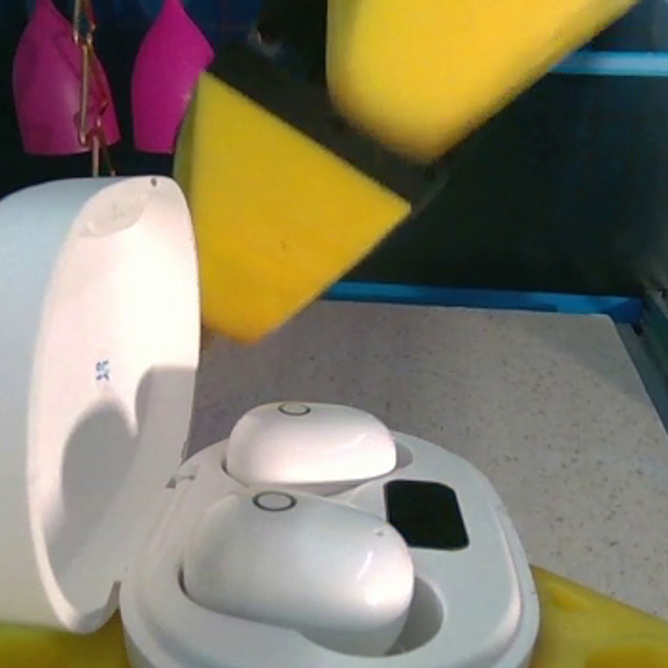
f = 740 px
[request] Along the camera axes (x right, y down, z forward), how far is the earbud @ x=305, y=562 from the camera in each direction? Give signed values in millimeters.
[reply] [-1, 18, 61]
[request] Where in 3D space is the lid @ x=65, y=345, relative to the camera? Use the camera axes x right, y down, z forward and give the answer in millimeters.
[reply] [-26, 0, 76]
